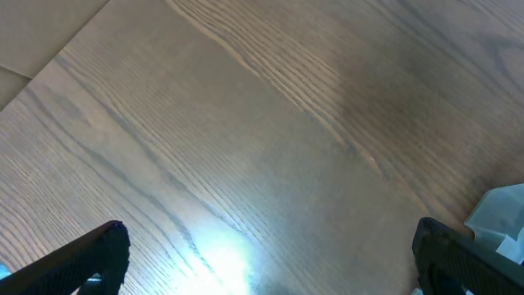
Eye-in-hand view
Current distance from fingertips to the container at <521, 221>? (in inches) -> 12.1
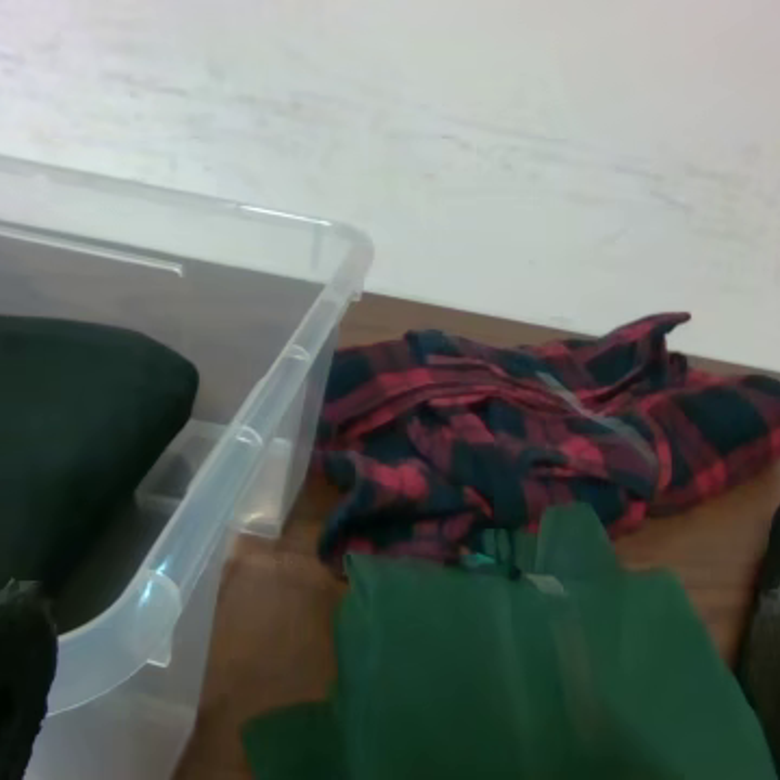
Current distance from fingertips to the red plaid shirt at <557, 434>? (in inches) -> 11.6
